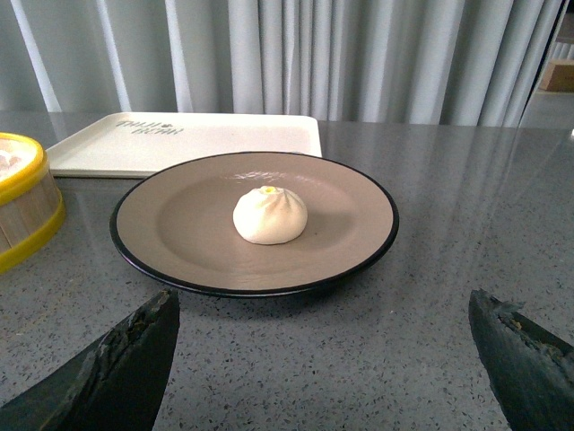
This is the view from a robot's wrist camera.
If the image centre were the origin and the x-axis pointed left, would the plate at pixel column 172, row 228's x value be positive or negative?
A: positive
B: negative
A
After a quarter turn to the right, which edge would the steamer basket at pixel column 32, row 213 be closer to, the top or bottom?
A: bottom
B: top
B
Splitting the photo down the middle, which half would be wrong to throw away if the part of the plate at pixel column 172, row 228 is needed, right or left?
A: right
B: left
B
